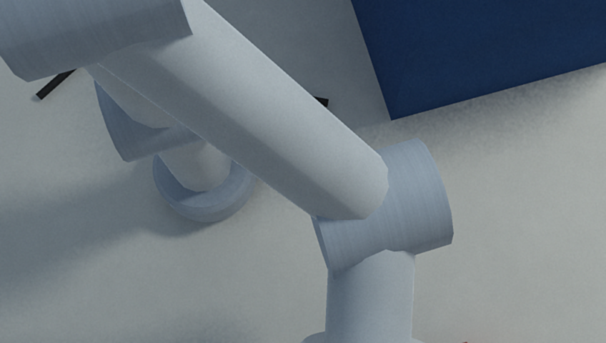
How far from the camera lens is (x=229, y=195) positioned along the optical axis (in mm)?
501

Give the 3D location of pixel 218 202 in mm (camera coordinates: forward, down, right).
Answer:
(500, 22, -61)

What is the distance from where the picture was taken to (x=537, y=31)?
459 millimetres

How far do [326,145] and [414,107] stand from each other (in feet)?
0.826

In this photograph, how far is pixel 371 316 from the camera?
1.089 ft

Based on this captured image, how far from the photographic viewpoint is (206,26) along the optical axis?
0.843 ft

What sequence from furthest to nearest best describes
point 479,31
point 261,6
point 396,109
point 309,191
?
point 261,6 > point 396,109 > point 479,31 > point 309,191

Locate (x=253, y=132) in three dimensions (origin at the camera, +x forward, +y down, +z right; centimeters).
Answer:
(27.8, -1.6, -2.0)

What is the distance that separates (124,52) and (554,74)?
407mm

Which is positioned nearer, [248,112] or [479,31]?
[248,112]

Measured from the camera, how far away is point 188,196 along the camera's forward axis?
502mm

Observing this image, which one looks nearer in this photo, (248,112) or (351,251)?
(248,112)

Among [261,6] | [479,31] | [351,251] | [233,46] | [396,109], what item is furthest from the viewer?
[261,6]

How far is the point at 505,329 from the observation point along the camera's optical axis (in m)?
0.503

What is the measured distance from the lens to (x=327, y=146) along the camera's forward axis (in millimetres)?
299

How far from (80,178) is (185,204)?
102mm

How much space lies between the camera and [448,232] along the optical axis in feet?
1.094

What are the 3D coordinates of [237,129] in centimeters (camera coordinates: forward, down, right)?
(27.6, -1.7, -2.6)

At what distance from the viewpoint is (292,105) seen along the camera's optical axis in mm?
285

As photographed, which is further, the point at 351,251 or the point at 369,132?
the point at 369,132

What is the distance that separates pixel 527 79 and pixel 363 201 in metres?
0.287

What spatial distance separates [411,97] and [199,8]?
0.282 metres

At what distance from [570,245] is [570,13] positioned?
17.5 cm
